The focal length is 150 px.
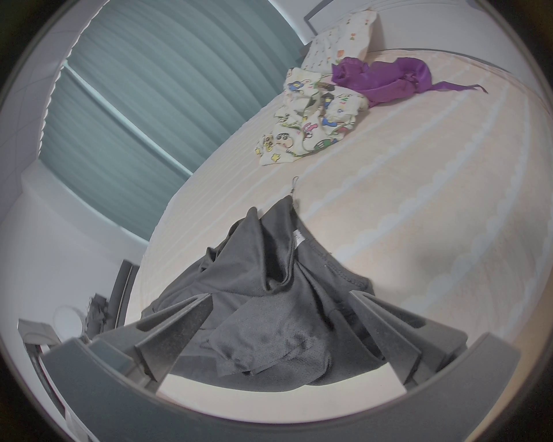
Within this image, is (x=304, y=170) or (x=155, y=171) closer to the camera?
(x=304, y=170)

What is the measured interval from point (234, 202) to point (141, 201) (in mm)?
2094

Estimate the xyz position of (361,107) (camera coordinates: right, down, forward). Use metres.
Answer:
(0.165, -0.220, 0.222)

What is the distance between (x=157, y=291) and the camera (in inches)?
15.41

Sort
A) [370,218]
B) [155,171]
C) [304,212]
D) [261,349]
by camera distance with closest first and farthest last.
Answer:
[261,349]
[370,218]
[304,212]
[155,171]

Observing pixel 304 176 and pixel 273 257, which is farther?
pixel 304 176

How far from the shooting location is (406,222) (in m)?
0.12

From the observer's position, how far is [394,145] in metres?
0.17

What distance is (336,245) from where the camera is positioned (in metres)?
0.15

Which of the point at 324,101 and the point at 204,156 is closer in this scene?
the point at 324,101

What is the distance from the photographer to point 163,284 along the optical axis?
1.253 ft

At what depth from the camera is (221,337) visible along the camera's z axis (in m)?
0.15

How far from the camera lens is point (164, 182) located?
1.50 meters

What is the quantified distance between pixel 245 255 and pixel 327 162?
0.19 metres

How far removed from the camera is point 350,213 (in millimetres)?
162

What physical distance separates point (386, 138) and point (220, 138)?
158.8 cm

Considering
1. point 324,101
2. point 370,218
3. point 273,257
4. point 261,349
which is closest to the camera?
point 261,349

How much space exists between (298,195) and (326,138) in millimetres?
118

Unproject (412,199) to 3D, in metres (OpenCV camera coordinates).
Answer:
(0.143, -0.022, 0.122)

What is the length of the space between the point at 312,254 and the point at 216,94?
162.9cm

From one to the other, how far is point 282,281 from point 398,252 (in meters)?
0.12

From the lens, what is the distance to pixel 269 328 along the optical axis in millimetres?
129

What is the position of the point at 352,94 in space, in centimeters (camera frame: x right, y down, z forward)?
(15.1, -25.0, 22.0)
